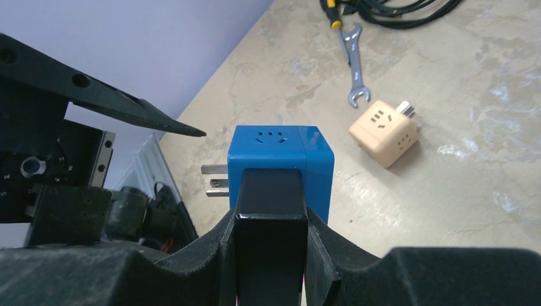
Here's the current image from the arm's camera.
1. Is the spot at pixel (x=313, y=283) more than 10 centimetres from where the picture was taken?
no
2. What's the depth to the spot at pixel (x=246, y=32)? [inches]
27.4 inches
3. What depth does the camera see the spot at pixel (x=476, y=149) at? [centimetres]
31.6 centimetres
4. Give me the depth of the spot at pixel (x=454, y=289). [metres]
0.031 metres
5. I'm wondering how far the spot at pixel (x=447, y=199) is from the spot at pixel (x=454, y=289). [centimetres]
33.5 centimetres
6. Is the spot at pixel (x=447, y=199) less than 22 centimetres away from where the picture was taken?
no
